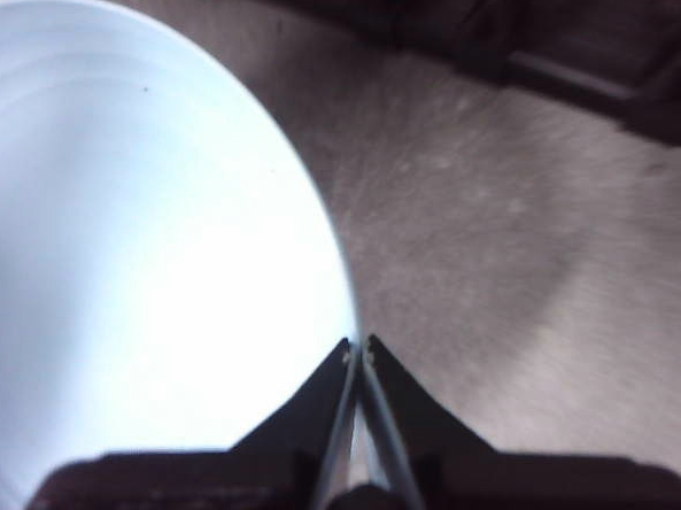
the blue plate @ 144,264 z distance from camera: 18.5 centimeters.
camera depth of point 617,332: 21.3 centimeters.
point 22,400 depth: 20.2 centimeters.
